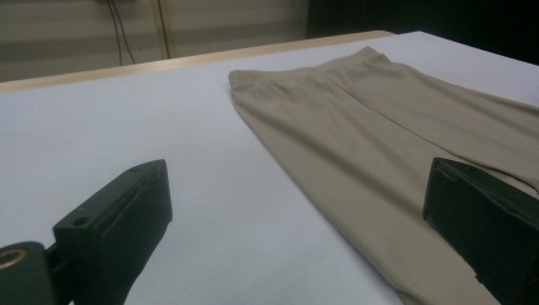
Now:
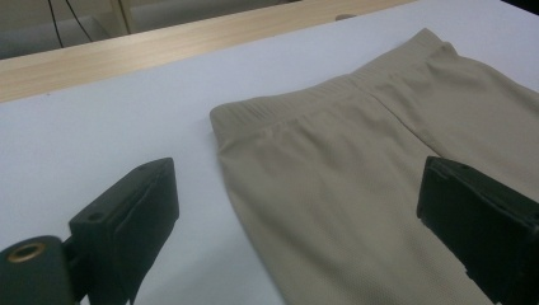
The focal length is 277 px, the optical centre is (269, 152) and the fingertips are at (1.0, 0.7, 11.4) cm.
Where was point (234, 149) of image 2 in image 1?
[240, 89]
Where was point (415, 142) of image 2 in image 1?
[345, 95]
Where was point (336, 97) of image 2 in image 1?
[299, 73]
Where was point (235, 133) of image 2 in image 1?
[241, 82]
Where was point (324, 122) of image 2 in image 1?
[290, 82]
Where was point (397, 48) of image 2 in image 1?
[346, 56]
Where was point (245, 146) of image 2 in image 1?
[246, 89]
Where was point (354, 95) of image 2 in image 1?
[310, 73]
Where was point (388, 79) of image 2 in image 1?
[334, 68]
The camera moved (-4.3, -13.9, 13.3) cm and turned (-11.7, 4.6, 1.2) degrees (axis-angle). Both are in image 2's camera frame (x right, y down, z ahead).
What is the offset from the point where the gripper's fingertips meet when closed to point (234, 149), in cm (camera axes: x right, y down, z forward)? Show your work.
In image 1: (240, 89)
Lens distortion: small
Corrected for the turn = (240, 89) rotated by (11.7, -4.6, -1.2) degrees = (212, 25)
Parallax in y = 25 - 149 = -124 px
Pixels from centre = 25 - 152 = -127 px
Depth = (focal length * move down - pixels from centre * move ahead) / parallax = (277 * (-13.9) - (-127) * 13.3) / (-124) = (-3850.3 - (-1689.1)) / (-124) = -2161.2 / (-124) = 17.4 cm
Right of the camera = (x - centre x) * depth / focal length = (234 - 269) * 17.4 / 277 = -2.2 cm
Down from the camera = (y - centre y) * depth / focal length = (149 - 152) * 17.4 / 277 = -0.2 cm
Offset = (right, down, depth) - fingertips = (-2.2, -0.2, 17.4) - (1.0, 0.7, 11.4) = (-3.2, -0.9, 6.0) cm
Would the fingertips close on that exact spot? no
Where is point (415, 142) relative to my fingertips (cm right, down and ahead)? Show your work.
In image 1: (345, 95)
Lens distortion: small
Corrected for the turn = (345, 95) rotated by (11.7, -4.6, -1.2) degrees = (324, 33)
Parallax in y = 33 - 142 = -109 px
Pixels from centre = 33 - 152 = -119 px
Depth = (focal length * move down - pixels from centre * move ahead) / parallax = (277 * (-13.9) - (-119) * 13.3) / (-109) = (-3850.3 - (-1582.7)) / (-109) = -2267.6 / (-109) = 20.8 cm
Right of the camera = (x - centre x) * depth / focal length = (415 - 269) * 20.8 / 277 = 11.0 cm
Down from the camera = (y - centre y) * depth / focal length = (142 - 152) * 20.8 / 277 = -0.8 cm
Offset = (right, down, depth) - fingertips = (11.0, -0.8, 20.8) - (1.0, 0.7, 11.4) = (10.0, -1.5, 9.4) cm
Would the fingertips close on that exact spot? no
